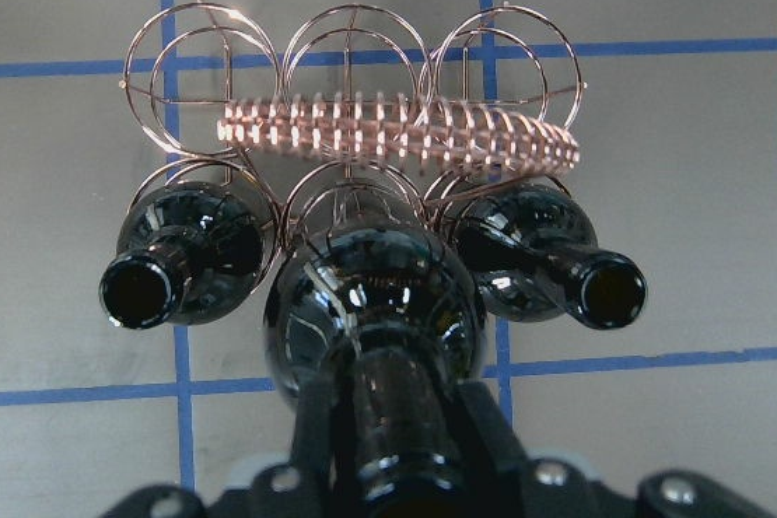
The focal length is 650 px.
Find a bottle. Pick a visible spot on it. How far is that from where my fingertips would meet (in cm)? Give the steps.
Where the fingertips would meet: pixel (395, 421), depth ≈ 16.0 cm
Bottle: pixel (525, 238), depth ≈ 29.7 cm
Forward = object depth - fingertip depth = 29.7 - 16.0 = 13.7 cm
Right of the fingertips ≈ 6.9 cm
Down from the fingertips ≈ -3.2 cm
Straight-line distance = sqrt(forward^2 + right^2 + down^2) = sqrt(13.7^2 + 6.9^2 + (-3.2)^2) = 15.7 cm
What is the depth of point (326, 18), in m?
0.48
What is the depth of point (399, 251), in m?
0.20
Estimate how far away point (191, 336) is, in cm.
47.5
